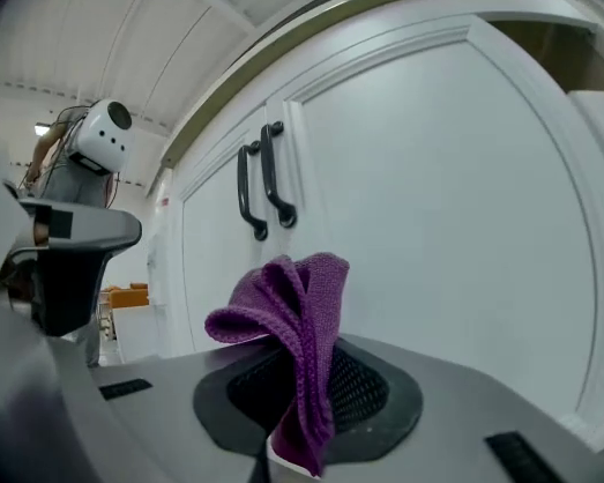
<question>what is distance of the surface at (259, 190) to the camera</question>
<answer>Its depth is about 17.9 cm.</answer>
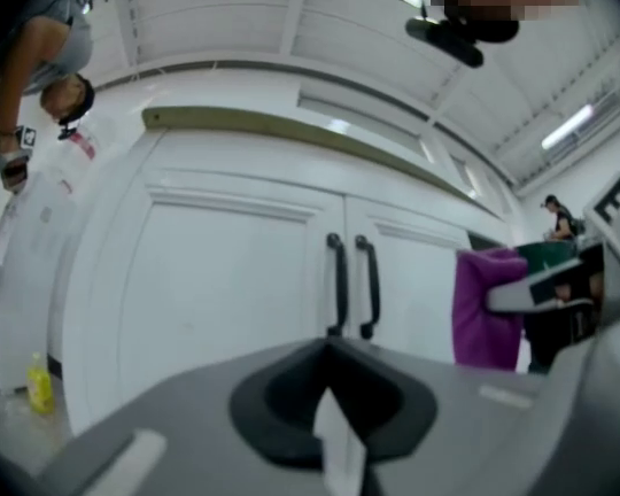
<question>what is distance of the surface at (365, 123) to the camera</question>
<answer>Its depth is about 159.0 cm.</answer>
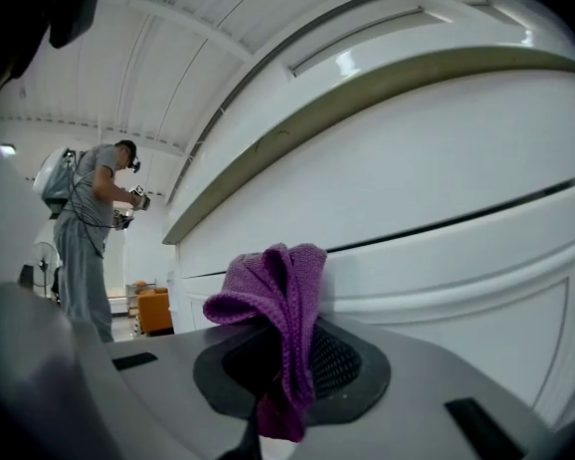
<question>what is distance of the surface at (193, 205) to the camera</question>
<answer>Its depth is about 19.4 cm.</answer>
